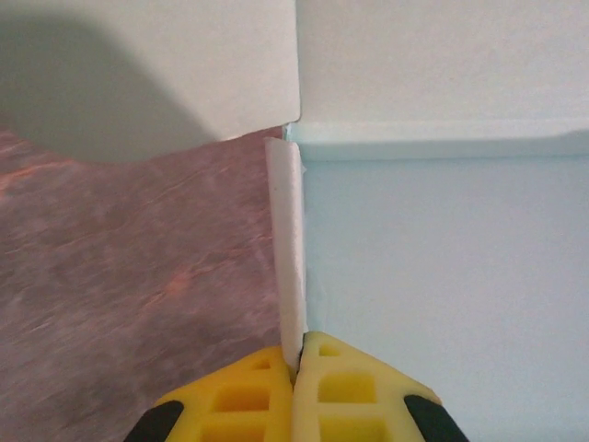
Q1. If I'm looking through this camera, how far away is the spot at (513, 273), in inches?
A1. 4.8

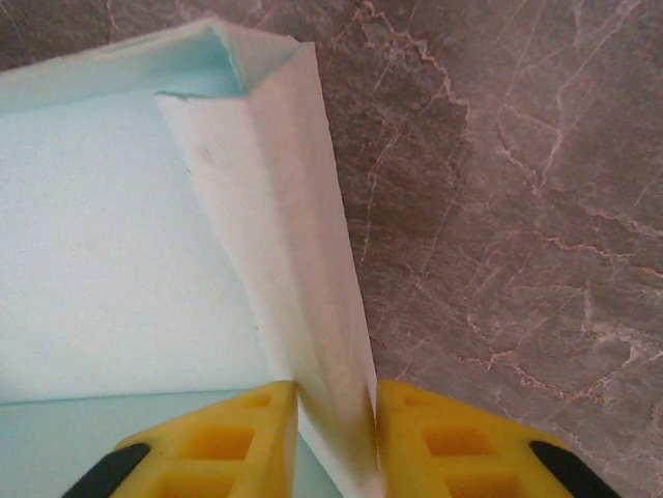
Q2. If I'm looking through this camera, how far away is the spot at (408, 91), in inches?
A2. 3.4

